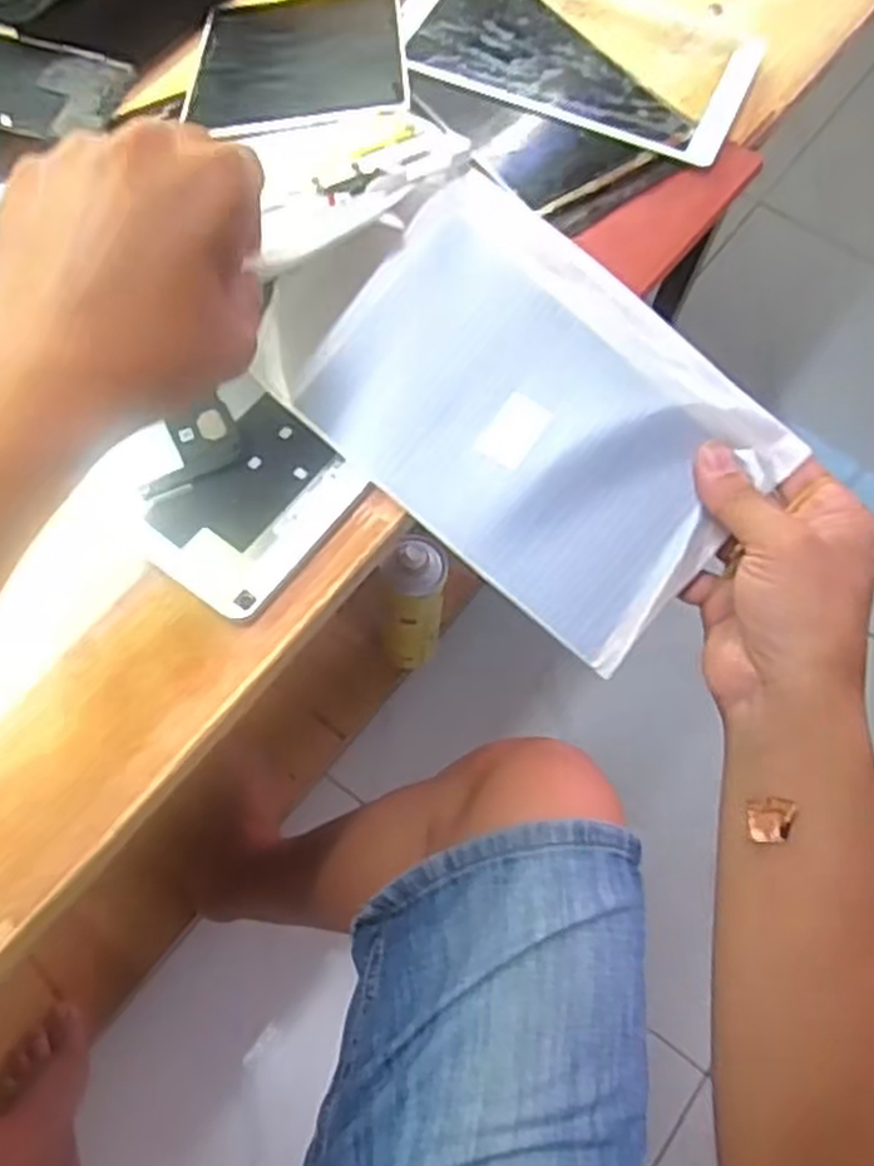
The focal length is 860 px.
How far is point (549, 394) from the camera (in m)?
0.38
